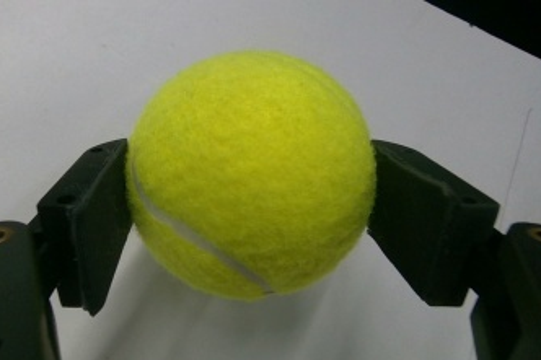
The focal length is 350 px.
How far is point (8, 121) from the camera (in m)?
0.15
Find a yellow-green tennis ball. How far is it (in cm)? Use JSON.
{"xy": [251, 165], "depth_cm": 6.4}
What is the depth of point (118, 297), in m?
0.12
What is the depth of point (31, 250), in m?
0.07
